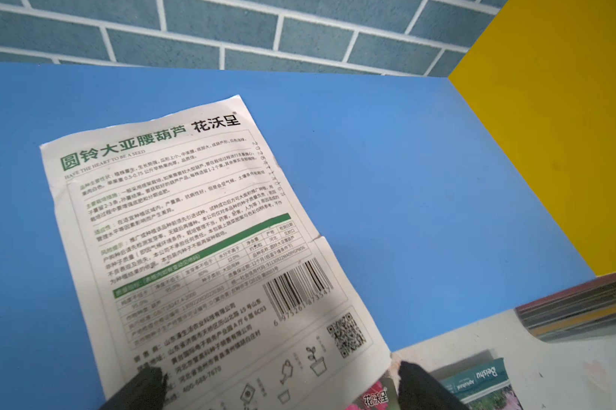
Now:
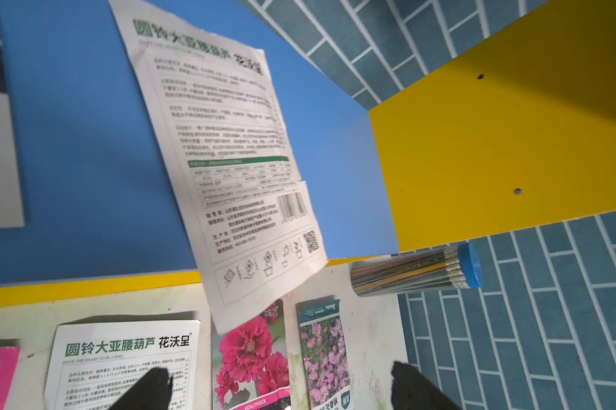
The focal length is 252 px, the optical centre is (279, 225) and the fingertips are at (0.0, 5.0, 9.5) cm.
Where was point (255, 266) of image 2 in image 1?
out of view
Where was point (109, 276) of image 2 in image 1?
out of view
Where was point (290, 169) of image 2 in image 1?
[291, 230]
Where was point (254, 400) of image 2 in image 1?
out of view
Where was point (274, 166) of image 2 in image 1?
[257, 240]
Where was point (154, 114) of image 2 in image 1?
[73, 250]
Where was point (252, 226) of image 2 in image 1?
[215, 349]
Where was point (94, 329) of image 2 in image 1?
out of view
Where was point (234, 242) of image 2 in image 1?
[181, 387]
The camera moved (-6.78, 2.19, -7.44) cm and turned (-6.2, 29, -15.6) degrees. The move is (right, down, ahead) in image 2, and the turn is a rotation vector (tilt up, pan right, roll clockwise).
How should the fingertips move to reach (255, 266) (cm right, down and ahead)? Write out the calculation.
Same point in image 1: out of view, so can't triangulate
Depth by eye ≈ 15.1 cm
Right of the camera ≈ -1.5 cm
Down from the camera ≈ 2.3 cm
From the fingertips = (right, down, depth) − fingertips = (-1.5, 2.3, 15.1) − (0.0, 5.0, 9.5) = (-1.5, -2.7, 5.6) cm
Would closing now pinch that exact spot? no
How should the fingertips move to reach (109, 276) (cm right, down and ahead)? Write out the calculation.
Same point in image 1: out of view, so can't triangulate
Depth by eye ≈ 9.7 cm
Right of the camera ≈ -6.5 cm
Down from the camera ≈ 1.8 cm
From the fingertips = (right, down, depth) − fingertips = (-6.5, 1.8, 9.7) − (0.0, 5.0, 9.5) = (-6.5, -3.2, 0.2) cm
Would closing now pinch that exact spot? no
